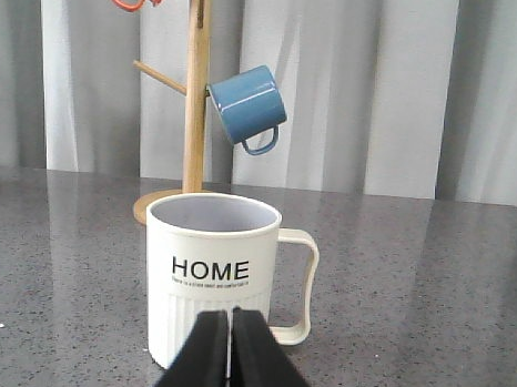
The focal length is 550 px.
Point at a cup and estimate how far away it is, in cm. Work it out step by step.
Position in the image: (246, 100)
Edge pixels: (222, 124), (282, 101)
Size in the image = sqrt((282 - 222)**2 + (124 - 101)**2) = 64 px
Physical size ~ 6.8 cm
Depth = focal length * physical size / size in the image = 550 * 6.8 / 64 = 58.4 cm
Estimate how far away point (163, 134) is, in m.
0.756
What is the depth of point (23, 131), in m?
0.804
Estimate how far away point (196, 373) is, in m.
0.086
